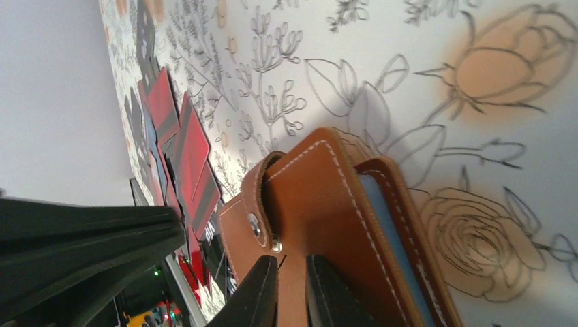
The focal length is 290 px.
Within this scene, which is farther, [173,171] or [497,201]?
[173,171]

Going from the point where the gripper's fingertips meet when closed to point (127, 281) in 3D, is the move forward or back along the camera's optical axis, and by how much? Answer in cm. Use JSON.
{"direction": "forward", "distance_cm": 3.1}

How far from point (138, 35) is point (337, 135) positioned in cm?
30.9

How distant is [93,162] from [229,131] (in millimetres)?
601

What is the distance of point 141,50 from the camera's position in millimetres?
302

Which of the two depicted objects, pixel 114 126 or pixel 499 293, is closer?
pixel 499 293

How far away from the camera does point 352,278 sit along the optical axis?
8.1cm

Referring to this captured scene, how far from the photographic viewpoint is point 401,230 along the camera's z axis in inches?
3.00

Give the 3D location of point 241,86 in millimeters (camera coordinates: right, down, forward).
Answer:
(-24, -39, 142)

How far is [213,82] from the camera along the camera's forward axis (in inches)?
6.71

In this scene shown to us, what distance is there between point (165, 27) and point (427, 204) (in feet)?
0.754

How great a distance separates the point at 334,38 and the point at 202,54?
0.369ft

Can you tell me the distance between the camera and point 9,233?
0.311ft

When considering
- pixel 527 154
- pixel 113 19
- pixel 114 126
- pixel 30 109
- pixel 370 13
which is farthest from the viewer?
pixel 114 126

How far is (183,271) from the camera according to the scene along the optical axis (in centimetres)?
37.7

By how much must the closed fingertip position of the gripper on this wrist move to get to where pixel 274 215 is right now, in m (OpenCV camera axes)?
(-0.008, -0.016, 0.012)

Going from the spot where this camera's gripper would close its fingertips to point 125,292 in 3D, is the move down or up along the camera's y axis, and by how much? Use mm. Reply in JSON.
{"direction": "down", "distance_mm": 155}

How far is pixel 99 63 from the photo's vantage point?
0.561 meters

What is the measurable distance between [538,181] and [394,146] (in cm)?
3.1

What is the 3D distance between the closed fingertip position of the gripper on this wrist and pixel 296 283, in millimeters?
14

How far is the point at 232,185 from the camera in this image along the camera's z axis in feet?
0.585

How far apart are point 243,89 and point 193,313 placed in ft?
1.137

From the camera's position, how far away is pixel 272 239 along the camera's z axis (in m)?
0.108

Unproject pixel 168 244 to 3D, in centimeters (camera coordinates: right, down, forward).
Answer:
(-5.1, 3.3, 12.1)

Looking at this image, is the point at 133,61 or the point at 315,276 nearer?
the point at 315,276

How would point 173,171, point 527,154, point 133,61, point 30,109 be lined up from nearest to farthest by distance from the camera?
point 527,154 → point 173,171 → point 133,61 → point 30,109

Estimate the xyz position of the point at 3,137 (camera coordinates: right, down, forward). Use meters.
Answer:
(-0.516, -0.051, 0.522)
